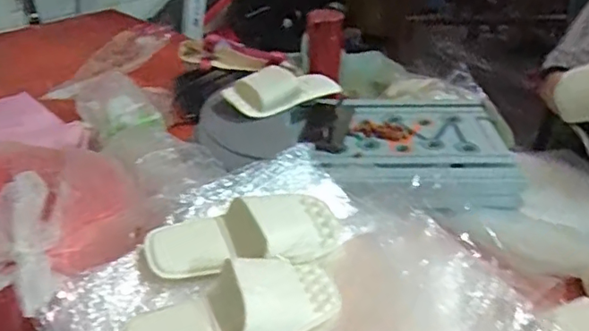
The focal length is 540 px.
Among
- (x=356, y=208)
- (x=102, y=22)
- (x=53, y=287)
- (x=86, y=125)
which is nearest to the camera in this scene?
(x=53, y=287)

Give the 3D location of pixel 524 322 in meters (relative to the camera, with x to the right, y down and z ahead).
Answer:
(0.243, 0.165, 0.569)

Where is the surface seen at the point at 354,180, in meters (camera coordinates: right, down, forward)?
(0.087, 0.022, 0.787)

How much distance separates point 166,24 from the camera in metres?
1.42

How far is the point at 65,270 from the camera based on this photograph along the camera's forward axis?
1.861ft

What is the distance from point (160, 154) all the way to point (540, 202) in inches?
22.93

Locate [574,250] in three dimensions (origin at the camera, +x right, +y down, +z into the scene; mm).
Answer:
(344, 104, 663)

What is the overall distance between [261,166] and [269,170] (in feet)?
0.04

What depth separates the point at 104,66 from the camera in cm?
128.4

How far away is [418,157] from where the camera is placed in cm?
83.4

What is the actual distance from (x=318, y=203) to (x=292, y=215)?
0.188 ft

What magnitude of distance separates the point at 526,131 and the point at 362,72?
0.52 metres

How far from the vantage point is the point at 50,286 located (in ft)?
1.71

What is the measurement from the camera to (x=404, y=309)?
574mm

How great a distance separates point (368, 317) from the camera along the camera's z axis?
0.57 meters

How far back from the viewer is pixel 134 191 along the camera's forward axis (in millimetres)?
695

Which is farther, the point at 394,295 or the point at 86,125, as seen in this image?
the point at 86,125

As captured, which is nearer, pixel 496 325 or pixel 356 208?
pixel 496 325

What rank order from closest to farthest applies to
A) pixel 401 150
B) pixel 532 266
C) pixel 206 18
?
pixel 532 266 → pixel 401 150 → pixel 206 18

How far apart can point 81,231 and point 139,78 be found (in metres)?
0.70

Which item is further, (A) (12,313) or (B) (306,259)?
(B) (306,259)

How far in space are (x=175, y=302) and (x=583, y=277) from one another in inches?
19.01

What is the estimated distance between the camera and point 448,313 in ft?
1.91
